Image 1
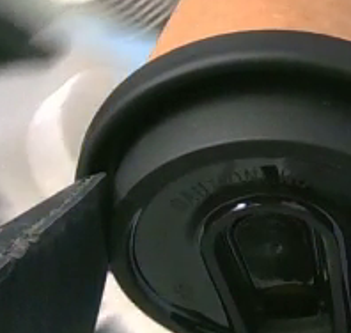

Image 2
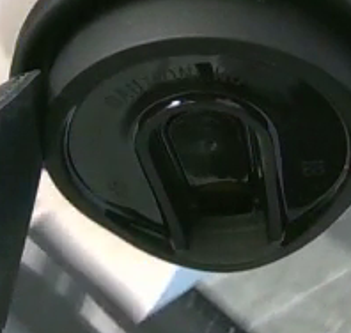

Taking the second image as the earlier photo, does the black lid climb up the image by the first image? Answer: no
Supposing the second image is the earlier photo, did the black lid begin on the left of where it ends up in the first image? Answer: yes
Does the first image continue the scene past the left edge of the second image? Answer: yes
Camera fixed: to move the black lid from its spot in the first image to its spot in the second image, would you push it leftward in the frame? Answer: yes
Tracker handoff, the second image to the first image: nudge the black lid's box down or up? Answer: down
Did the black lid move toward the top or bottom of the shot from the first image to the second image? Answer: top
